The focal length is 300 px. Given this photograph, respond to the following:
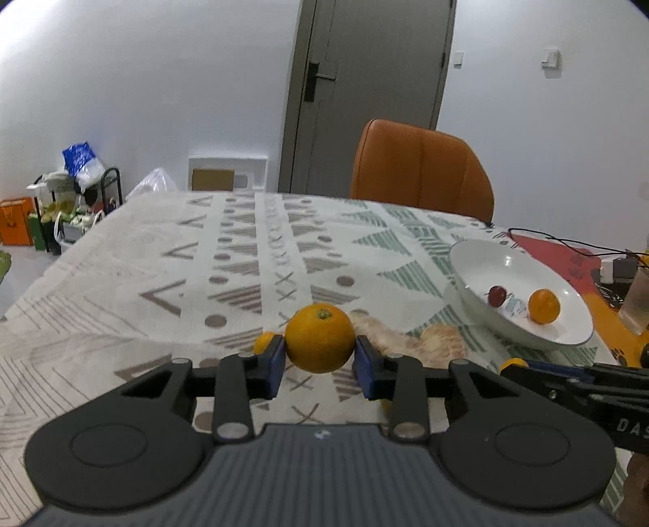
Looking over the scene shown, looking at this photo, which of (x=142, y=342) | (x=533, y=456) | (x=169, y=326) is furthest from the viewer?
(x=169, y=326)

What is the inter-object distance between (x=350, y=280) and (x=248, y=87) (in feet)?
4.89

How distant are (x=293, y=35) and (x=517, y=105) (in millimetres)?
1152

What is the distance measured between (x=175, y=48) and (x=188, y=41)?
0.246ft

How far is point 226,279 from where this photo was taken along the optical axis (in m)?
0.28

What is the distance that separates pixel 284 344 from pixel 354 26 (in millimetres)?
1746

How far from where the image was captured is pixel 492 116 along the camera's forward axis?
109.9 cm

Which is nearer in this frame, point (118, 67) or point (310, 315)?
point (310, 315)

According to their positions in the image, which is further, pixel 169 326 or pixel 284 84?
pixel 284 84

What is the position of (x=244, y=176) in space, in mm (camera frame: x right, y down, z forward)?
(-431, -528, 1592)

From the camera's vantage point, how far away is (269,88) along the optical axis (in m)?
1.38

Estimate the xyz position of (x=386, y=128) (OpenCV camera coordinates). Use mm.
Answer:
(171, -377, 726)

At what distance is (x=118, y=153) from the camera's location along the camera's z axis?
4.540 feet

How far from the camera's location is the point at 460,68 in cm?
126.3

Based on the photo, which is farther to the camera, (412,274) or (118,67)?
(118,67)

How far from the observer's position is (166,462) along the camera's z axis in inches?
1.76

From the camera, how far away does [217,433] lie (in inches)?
2.28

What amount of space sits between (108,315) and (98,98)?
5.925 ft

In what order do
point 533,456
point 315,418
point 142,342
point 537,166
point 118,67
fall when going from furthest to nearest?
1. point 118,67
2. point 537,166
3. point 142,342
4. point 315,418
5. point 533,456

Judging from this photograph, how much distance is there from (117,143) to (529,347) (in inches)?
77.46

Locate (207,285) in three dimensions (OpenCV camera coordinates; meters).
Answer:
(-0.105, 0.013, 0.263)

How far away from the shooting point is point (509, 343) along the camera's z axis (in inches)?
10.13

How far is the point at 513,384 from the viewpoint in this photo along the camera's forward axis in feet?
0.24
